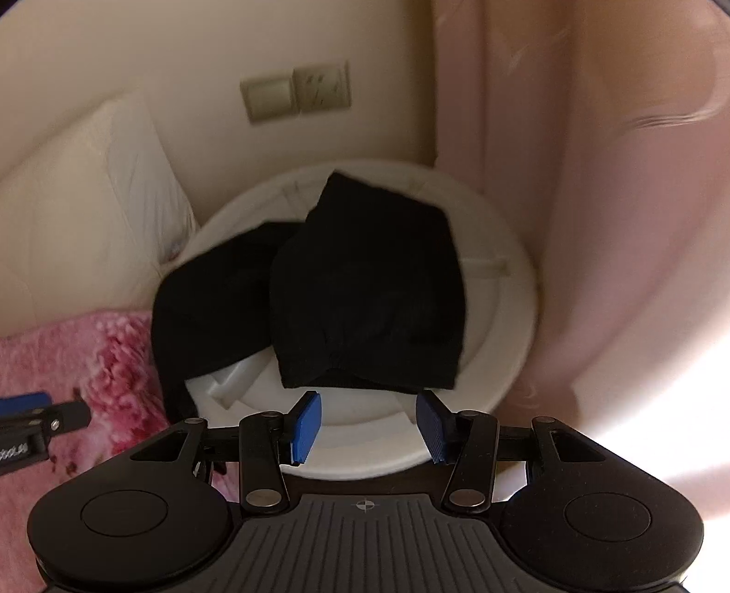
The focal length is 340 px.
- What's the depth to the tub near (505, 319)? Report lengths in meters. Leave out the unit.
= 0.373
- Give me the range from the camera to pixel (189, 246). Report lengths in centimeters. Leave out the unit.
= 51.2
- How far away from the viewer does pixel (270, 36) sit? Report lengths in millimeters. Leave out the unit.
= 425
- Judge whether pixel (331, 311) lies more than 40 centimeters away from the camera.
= no
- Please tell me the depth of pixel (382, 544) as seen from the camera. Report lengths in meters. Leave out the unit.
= 0.044
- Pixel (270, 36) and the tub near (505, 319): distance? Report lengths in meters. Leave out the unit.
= 0.552
